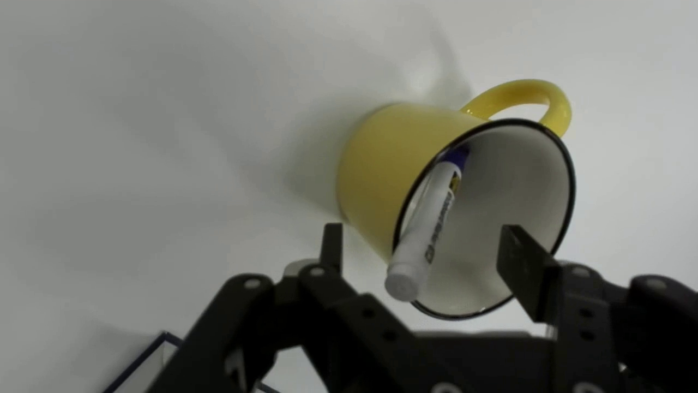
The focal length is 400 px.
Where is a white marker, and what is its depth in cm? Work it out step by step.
Location: (415, 251)
Endpoints: (411, 217), (442, 228)
Apparent size = √((442 − 411)² + (228 − 217)²) = 33 px
True size ≈ 1.3 cm
Distance = focal length × true size ÷ apparent size = 400 × 1.3 ÷ 33 = 15.8 cm
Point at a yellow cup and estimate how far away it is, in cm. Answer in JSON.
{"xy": [517, 183], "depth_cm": 20.7}
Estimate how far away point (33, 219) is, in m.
0.187
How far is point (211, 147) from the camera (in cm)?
20.3
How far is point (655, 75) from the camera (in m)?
0.304
